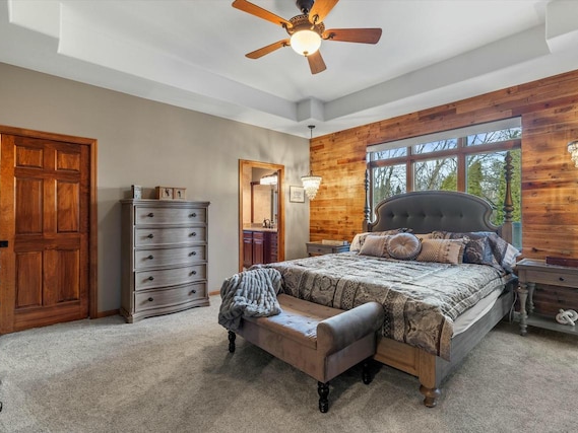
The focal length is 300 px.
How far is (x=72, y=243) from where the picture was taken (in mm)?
3615

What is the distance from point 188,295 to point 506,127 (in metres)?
4.56

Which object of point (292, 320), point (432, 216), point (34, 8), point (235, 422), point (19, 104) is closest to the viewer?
point (235, 422)

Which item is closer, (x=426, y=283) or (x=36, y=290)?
(x=426, y=283)

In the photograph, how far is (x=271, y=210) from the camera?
7519 millimetres

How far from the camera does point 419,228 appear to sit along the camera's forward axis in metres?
4.24

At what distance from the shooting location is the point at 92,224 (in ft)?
12.2

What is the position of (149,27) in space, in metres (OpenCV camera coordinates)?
(-1.40, -1.91, 3.09)

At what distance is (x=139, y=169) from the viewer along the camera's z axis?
159 inches

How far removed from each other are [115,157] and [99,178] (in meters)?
0.33

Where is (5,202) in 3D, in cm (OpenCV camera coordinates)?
(-292, -15, 322)

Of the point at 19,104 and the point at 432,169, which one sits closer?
the point at 19,104

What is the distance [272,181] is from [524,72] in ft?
15.7

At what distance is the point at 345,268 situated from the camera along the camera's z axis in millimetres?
3049

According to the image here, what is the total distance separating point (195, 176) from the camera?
15.0 ft

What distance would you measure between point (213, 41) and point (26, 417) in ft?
11.5

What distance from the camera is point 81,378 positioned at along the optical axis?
7.68 feet

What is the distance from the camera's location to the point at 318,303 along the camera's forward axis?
2673mm

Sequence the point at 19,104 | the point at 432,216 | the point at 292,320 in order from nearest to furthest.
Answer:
the point at 292,320
the point at 19,104
the point at 432,216

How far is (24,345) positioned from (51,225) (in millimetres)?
1254

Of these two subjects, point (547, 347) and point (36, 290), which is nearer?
point (547, 347)

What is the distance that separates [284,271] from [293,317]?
30.5 inches

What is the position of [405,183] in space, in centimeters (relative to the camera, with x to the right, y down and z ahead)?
(191, -54, 481)
